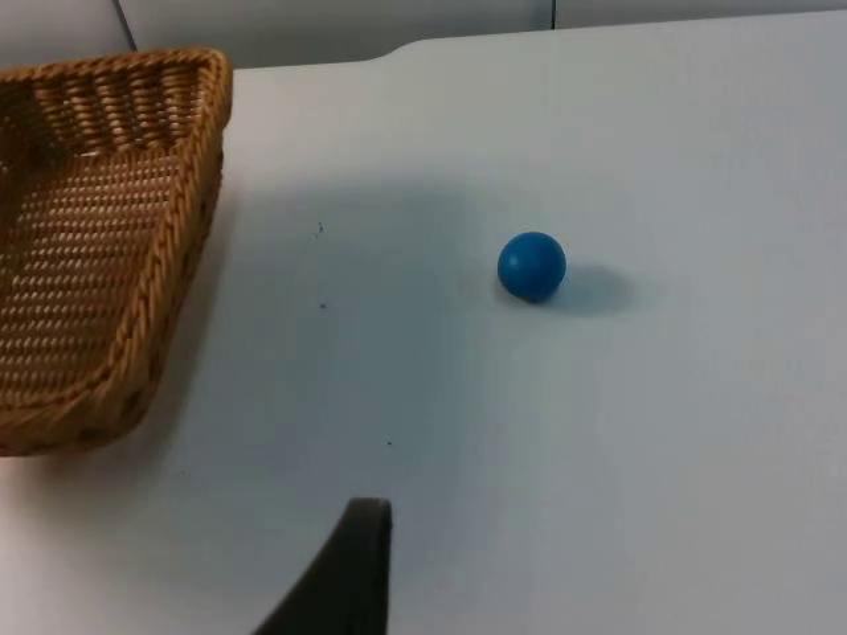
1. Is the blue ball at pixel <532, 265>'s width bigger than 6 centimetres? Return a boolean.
false
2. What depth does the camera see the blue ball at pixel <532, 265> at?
48.7 centimetres
